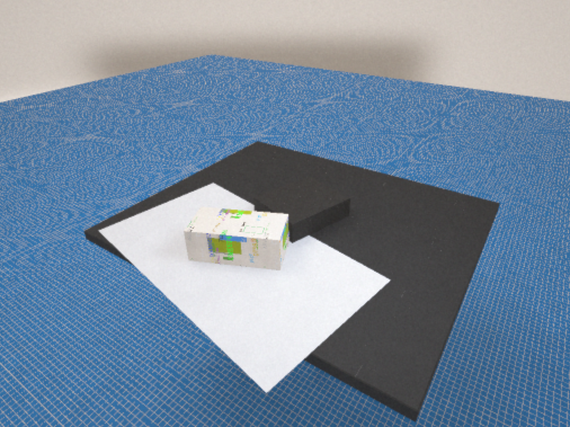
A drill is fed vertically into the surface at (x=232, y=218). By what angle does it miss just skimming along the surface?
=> about 90 degrees
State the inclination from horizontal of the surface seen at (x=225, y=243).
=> about 90 degrees
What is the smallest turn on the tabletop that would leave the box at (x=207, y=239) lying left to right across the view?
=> about 11 degrees
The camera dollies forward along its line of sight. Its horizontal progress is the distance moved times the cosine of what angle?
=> about 33 degrees
